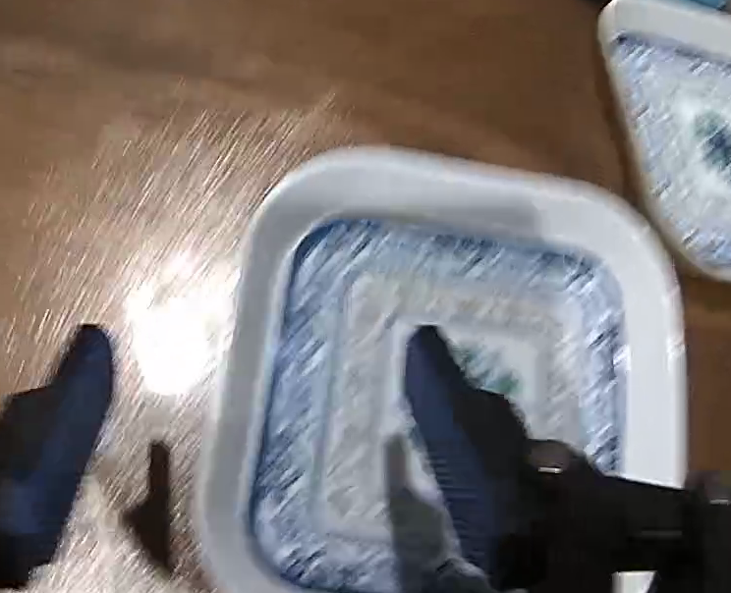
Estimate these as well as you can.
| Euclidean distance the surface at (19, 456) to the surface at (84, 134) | 5.8 inches |
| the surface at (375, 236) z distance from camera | 7.5 inches |
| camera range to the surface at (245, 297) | 6.6 inches |
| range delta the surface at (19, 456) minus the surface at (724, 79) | -7.4 inches |
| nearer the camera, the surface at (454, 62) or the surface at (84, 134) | The surface at (84, 134) |
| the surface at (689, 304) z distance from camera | 8.4 inches |
